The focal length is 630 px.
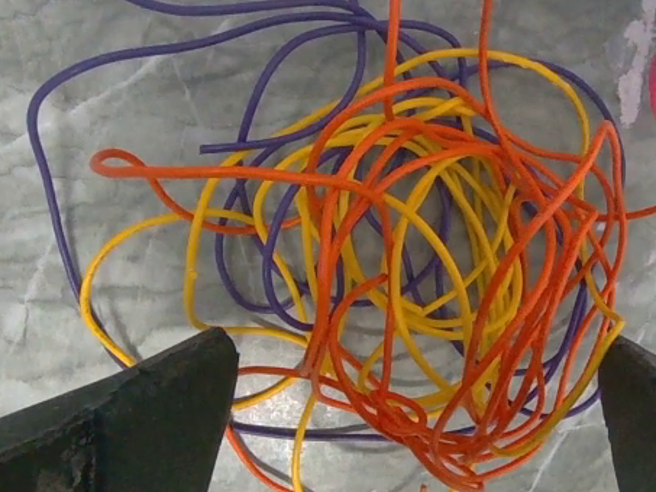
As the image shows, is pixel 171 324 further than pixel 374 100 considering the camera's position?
Yes

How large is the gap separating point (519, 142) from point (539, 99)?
1.3cm

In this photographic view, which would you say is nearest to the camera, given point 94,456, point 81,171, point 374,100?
point 94,456

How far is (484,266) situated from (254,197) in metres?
0.063

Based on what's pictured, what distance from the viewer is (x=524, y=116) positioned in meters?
0.161

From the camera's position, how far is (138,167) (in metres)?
0.152

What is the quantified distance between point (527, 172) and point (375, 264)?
4.8 centimetres

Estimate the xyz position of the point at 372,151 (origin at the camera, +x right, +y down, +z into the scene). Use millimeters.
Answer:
(12, -25, 165)

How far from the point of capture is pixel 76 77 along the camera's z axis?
0.539 feet

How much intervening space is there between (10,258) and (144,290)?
0.033 m

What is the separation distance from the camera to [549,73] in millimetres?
152

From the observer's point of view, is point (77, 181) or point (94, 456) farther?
point (77, 181)

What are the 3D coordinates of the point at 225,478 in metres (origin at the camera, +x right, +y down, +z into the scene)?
(-0.030, 0.069, 0.190)

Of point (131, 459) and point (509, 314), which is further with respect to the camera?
point (509, 314)

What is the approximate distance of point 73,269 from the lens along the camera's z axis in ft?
0.576

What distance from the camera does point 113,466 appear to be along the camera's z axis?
0.328 ft

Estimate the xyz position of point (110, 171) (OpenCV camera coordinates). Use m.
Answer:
(-0.052, -0.018, 0.164)

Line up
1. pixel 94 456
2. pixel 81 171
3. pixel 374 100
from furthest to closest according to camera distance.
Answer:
pixel 81 171, pixel 374 100, pixel 94 456

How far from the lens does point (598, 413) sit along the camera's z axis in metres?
0.181

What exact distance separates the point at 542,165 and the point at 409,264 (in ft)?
0.146

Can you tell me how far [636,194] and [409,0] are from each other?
0.081 m

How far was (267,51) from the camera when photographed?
0.161 m

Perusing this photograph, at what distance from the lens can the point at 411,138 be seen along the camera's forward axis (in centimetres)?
15.1
